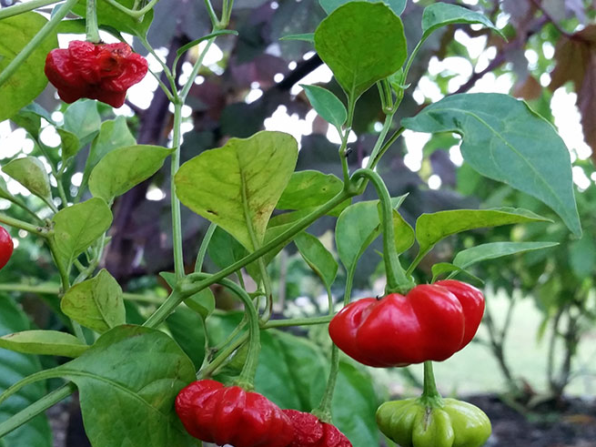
<question>Can you tell how far the red pepper at (409, 324) is from the camera?
A. 814 millimetres
B. 276 millimetres
C. 567 millimetres
D. 396 millimetres</question>
<answer>B</answer>
<question>The length of the red pepper at (409, 324) is what?
A. 89 millimetres
B. 42 millimetres
C. 20 millimetres
D. 9 millimetres</question>
<answer>B</answer>
<question>How long would a straight line from the unripe green pepper at (434, 425) to the pepper stem at (388, 231) be?
A. 125 millimetres
B. 69 millimetres
C. 229 millimetres</question>
<answer>B</answer>
<question>please estimate depth for the green leaf at (508, 147)
A. 496 millimetres
B. 273 millimetres
C. 899 millimetres</question>
<answer>B</answer>
